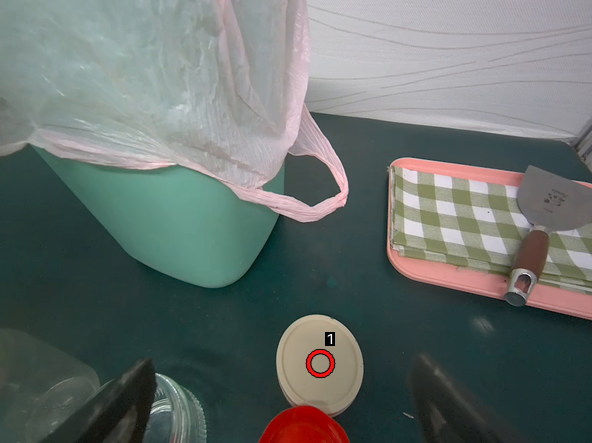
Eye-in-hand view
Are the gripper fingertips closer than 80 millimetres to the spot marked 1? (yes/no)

No

